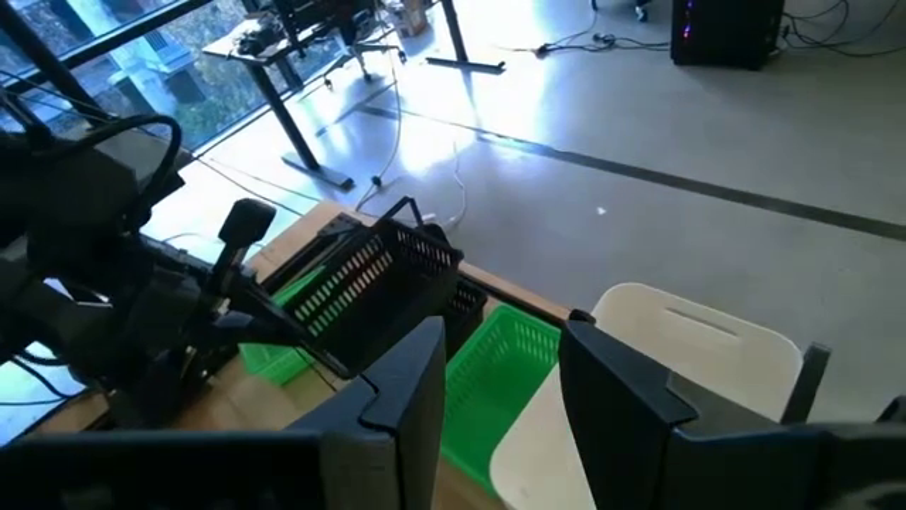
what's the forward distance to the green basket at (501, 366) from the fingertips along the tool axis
322 millimetres
